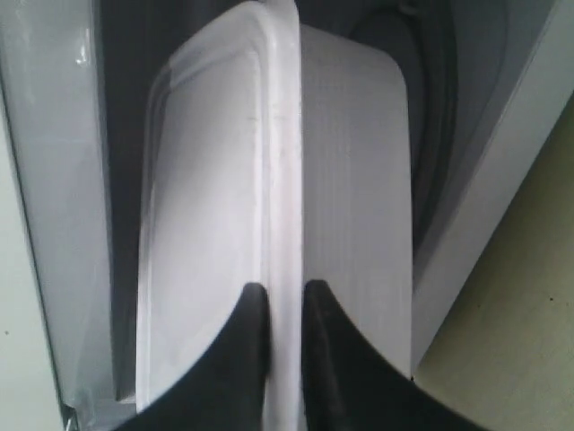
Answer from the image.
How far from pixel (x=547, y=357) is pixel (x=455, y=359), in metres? Close to 0.083 m.
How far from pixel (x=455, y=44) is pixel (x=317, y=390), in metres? Close to 0.220 m.
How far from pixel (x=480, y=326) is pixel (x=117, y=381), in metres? Close to 0.233 m.
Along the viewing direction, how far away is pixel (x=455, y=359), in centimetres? The camera is 31.8 cm from pixel (x=455, y=359).
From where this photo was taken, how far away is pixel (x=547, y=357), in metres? It's about 0.243 m away.
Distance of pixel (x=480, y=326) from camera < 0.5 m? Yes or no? Yes.
